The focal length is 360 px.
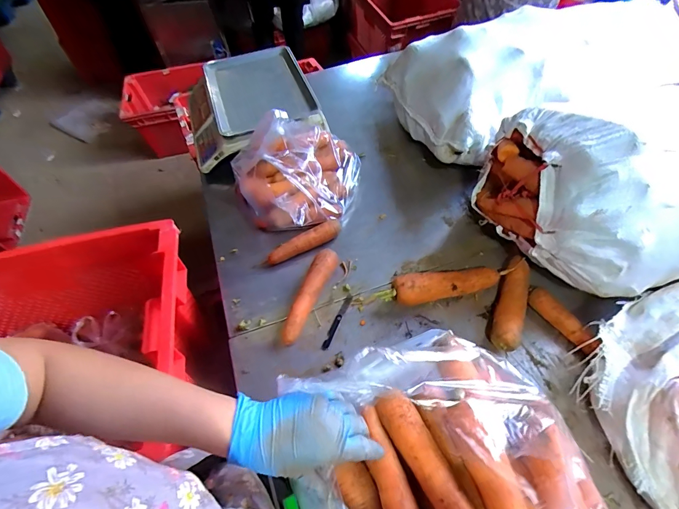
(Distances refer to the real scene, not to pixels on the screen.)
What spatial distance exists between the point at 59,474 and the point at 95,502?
24 millimetres

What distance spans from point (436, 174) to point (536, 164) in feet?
1.026

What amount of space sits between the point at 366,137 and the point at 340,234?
38.4cm

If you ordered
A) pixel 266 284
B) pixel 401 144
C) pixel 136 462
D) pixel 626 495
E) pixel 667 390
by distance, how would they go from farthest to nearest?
pixel 401 144, pixel 266 284, pixel 626 495, pixel 667 390, pixel 136 462

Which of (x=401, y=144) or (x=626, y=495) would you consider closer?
(x=626, y=495)

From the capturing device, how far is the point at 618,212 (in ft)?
1.567

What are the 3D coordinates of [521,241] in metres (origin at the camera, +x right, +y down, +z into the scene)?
(0.316, -0.023, 0.617)

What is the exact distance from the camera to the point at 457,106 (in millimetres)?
733

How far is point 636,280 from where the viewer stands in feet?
1.676

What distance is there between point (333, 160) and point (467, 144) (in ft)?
0.918

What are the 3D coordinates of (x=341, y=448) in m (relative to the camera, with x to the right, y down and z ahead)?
(0.002, 0.185, 0.338)

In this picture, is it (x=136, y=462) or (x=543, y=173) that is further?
(x=543, y=173)

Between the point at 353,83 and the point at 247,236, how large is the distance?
2.195ft

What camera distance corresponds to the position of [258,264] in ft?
2.390

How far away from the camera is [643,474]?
428mm

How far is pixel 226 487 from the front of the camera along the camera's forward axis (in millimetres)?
396

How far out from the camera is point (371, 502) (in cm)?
38.1

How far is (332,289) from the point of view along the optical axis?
2.256ft

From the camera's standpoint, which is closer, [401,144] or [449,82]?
[449,82]

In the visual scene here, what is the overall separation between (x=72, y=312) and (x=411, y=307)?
748mm

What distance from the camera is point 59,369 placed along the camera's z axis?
332 millimetres

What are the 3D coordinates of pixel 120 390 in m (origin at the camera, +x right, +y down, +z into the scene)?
(-0.209, 0.130, 0.340)

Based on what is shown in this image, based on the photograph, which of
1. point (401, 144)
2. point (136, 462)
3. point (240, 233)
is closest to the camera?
point (136, 462)
